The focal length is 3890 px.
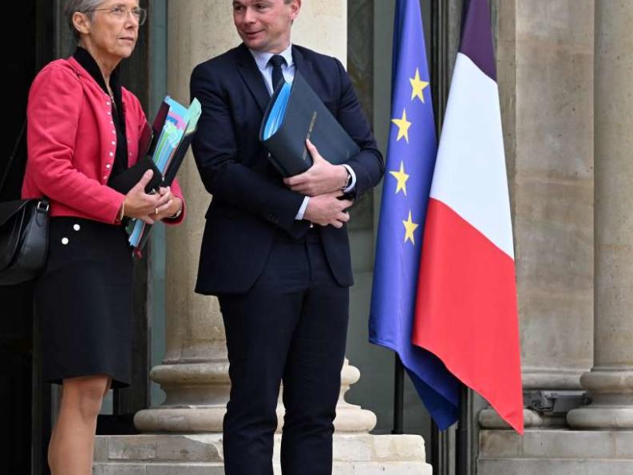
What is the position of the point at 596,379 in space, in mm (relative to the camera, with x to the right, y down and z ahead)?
(1334, 676, 18520)

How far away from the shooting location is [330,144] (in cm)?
1245

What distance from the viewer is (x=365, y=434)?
15.2m

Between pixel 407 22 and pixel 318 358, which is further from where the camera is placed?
pixel 407 22

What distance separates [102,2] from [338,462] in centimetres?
357

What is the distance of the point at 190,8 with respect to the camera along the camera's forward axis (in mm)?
15336

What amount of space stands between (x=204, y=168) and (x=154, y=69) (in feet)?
14.4

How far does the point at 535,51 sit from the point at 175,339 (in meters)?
4.58

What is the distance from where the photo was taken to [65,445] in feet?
37.2

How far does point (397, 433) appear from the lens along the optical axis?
1653cm

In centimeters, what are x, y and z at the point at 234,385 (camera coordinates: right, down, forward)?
(-26, 47, 1229)

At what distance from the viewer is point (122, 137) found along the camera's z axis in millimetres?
11877

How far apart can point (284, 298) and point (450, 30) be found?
263 inches

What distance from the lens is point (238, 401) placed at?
40.1 ft

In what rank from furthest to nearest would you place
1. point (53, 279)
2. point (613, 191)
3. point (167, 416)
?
point (613, 191) → point (167, 416) → point (53, 279)

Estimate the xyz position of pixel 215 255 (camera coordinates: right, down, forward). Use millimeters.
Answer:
(-321, 58, 12301)

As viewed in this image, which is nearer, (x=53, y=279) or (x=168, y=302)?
(x=53, y=279)

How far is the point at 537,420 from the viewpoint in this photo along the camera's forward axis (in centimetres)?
1901

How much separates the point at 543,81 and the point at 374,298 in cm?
343

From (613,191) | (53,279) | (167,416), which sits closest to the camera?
(53,279)

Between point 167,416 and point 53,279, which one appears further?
point 167,416

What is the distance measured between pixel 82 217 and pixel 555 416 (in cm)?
792

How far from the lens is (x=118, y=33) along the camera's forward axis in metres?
11.6
